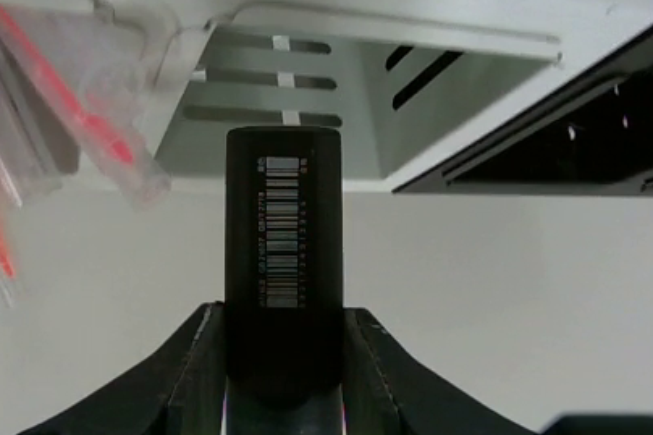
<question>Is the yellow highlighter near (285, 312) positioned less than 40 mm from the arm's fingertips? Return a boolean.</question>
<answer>True</answer>
